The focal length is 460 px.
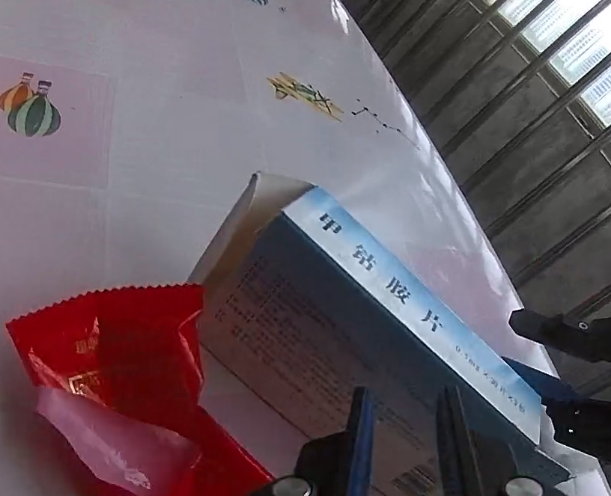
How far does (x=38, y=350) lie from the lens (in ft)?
0.419

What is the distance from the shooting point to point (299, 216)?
0.493 feet

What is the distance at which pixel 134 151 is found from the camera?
230 mm

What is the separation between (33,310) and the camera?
0.496 ft

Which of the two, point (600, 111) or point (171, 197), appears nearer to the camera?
point (171, 197)

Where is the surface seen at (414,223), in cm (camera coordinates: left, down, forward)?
(-8.2, -1.9, 34.4)

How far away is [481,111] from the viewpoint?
115.7 centimetres

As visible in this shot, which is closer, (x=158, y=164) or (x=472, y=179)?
(x=158, y=164)

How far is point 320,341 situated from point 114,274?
9.1 centimetres

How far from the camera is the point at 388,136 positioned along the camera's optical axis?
420mm

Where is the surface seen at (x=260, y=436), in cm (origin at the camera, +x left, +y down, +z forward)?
(2.0, 7.4, 17.2)

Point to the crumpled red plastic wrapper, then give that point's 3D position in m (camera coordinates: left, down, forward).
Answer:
[129,389], at (0.061, 0.045, 0.142)

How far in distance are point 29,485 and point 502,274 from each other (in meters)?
0.379

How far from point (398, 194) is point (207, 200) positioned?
0.173 meters

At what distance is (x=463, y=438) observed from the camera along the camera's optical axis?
8.8cm

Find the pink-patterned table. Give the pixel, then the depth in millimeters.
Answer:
(25, 239), 166 millimeters

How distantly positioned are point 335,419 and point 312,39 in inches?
16.68

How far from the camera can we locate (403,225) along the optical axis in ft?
1.095

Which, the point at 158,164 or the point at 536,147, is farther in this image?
the point at 536,147

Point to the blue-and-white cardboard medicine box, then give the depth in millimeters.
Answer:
(369, 344), 156 millimeters
